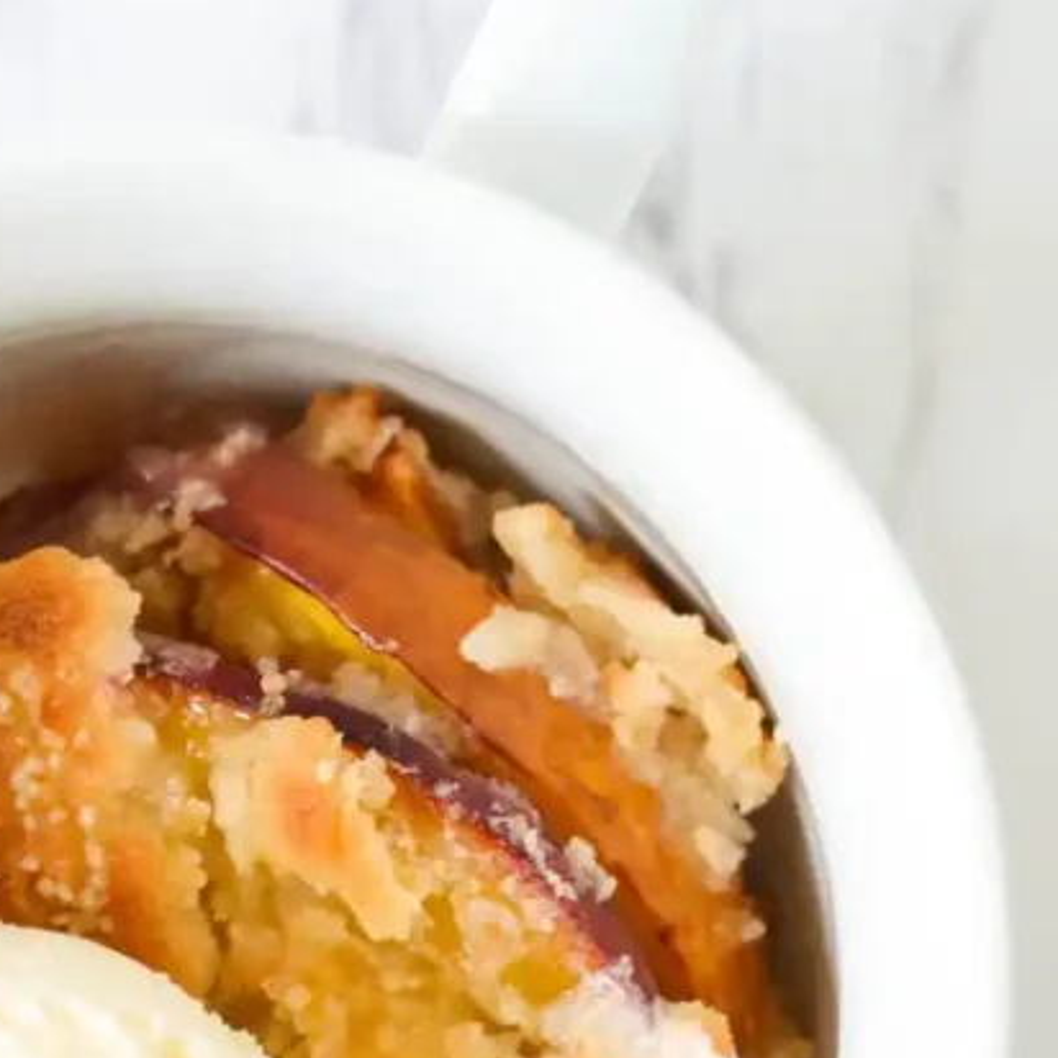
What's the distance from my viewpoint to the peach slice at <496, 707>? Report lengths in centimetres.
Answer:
28.5cm
